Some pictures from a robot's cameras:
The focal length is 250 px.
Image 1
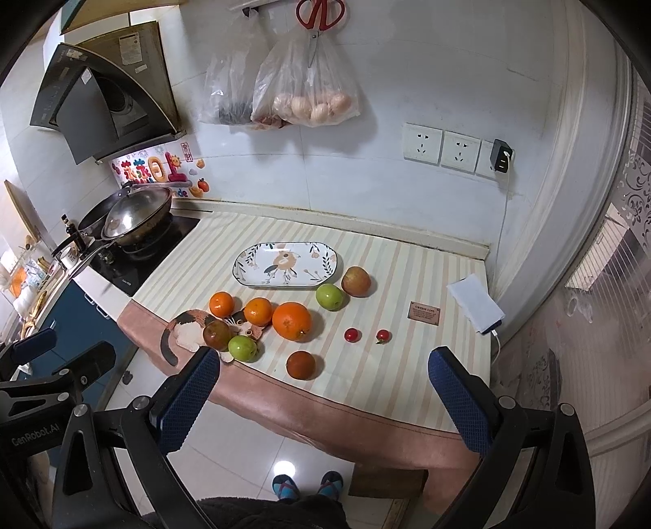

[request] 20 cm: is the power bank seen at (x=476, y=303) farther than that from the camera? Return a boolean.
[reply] True
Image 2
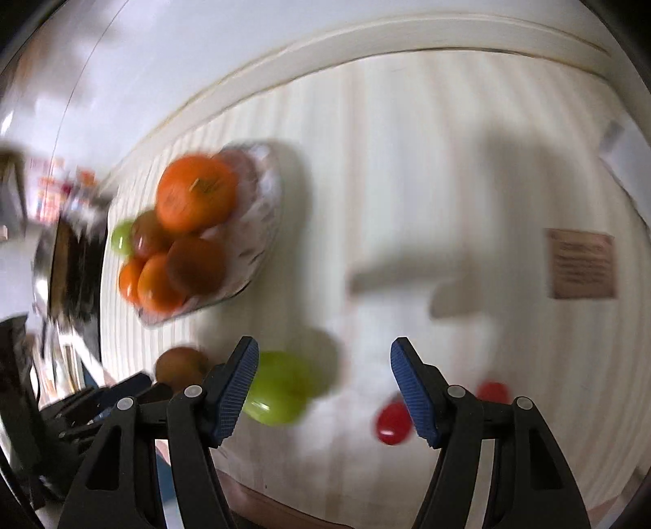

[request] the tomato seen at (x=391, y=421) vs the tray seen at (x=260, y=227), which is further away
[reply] tray
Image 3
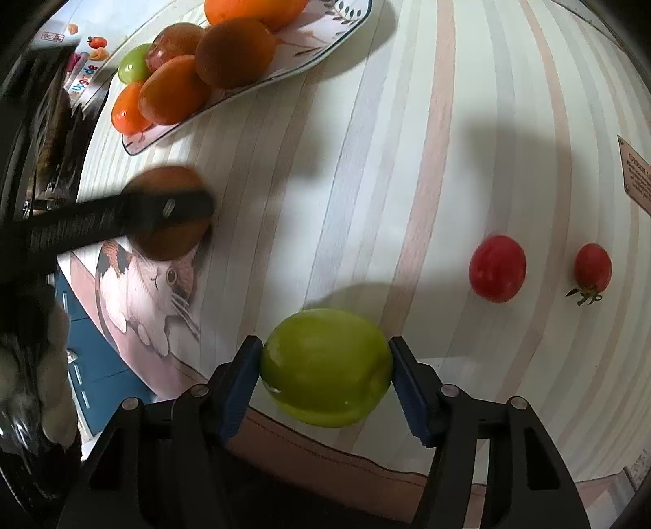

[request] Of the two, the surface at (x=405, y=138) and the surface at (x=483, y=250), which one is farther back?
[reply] surface at (x=405, y=138)
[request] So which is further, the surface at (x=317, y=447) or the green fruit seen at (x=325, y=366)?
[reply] surface at (x=317, y=447)
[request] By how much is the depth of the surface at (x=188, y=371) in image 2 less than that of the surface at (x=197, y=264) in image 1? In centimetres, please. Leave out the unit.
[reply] 54.2
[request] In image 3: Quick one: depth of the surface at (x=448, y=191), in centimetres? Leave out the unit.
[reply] 11.1
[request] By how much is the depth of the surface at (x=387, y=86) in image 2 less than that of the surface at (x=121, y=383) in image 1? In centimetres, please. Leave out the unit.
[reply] 100.0
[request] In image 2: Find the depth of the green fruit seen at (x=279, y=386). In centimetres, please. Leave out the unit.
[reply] 14.6
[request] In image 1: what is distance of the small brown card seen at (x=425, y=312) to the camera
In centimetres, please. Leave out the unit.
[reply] 54.0
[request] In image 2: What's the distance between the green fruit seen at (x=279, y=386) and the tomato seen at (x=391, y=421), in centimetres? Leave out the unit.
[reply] 7.3
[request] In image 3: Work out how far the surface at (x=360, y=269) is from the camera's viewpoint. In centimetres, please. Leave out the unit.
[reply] 13.1
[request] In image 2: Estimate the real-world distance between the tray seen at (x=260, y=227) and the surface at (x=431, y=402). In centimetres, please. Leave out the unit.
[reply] 16.8
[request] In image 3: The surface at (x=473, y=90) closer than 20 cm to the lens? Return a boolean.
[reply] True
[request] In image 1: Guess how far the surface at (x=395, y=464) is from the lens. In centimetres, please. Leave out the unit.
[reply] 35.5
